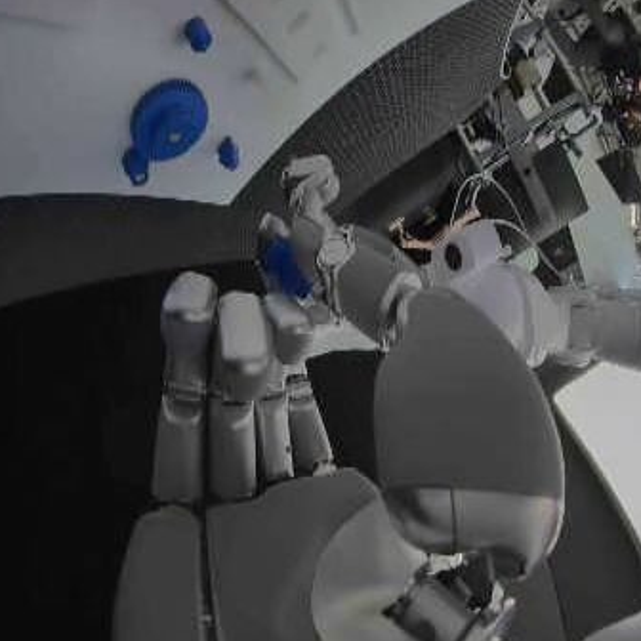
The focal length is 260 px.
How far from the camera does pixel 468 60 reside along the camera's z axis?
0.27 meters

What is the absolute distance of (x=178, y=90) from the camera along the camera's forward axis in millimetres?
133

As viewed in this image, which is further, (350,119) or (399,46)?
(350,119)

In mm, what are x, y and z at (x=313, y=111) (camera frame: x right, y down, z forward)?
(-10, -191, 257)

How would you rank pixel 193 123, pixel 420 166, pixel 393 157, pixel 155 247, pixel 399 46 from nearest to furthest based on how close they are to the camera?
pixel 193 123 < pixel 399 46 < pixel 155 247 < pixel 393 157 < pixel 420 166

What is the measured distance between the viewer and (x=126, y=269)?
0.29 m

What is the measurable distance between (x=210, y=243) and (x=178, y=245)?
6.9 cm

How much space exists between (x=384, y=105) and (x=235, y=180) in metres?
0.23

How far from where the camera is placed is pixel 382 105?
313 millimetres

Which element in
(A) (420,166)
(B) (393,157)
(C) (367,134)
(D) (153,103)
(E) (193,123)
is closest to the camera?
(D) (153,103)

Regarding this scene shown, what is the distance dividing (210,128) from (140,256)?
18.3 centimetres

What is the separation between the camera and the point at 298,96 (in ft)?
0.73

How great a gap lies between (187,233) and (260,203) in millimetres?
119

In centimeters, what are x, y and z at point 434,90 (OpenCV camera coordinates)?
(17.8, -29.9, 32.6)

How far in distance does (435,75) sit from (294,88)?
0.23 metres

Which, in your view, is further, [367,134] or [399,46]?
[367,134]

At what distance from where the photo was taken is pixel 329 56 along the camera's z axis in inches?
7.37

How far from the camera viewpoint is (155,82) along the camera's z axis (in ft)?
0.41

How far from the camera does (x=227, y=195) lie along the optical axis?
309 millimetres

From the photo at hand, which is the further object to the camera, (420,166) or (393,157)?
(420,166)

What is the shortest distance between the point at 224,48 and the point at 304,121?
143 millimetres

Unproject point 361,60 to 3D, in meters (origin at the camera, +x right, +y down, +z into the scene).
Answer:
(0.039, -0.215, 0.211)

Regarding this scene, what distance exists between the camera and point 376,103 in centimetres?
30.4
